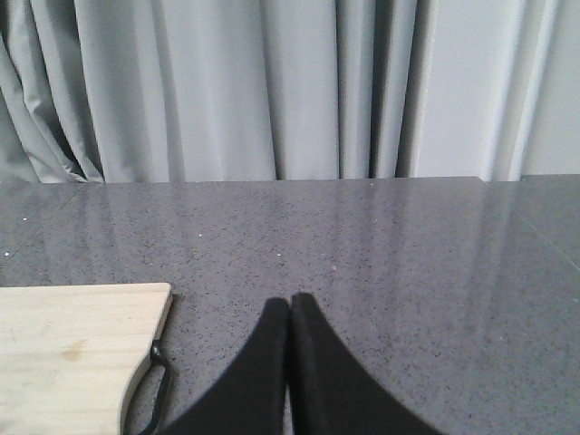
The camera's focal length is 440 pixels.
left or right from the gripper to the cutting board seen at (72, 349):
left
TCP to the cutting board seen at (72, 349) along tool axis:
22 cm
wrist cam up-down from the tool axis to the cutting board seen at (72, 349):
18 cm down
